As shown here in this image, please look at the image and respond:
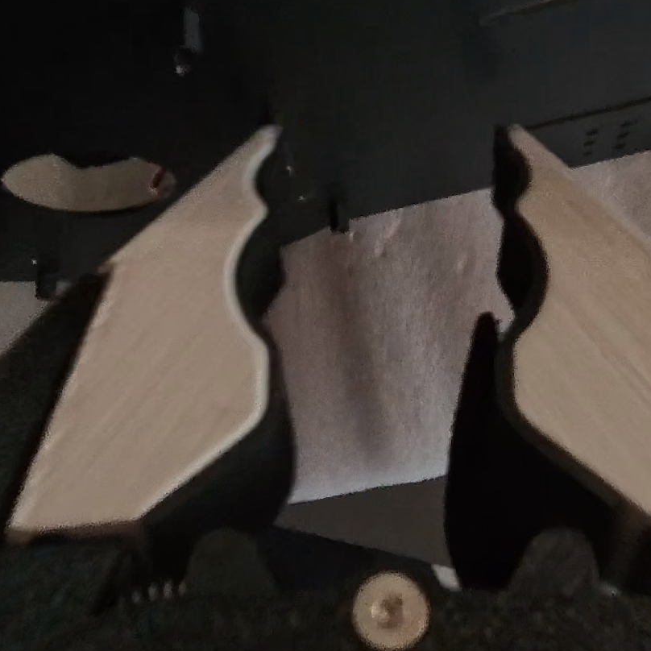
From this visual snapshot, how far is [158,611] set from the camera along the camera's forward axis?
0.059 meters

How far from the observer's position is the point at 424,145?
0.171 metres

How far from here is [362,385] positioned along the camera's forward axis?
0.756ft

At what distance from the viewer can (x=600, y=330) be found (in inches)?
3.17
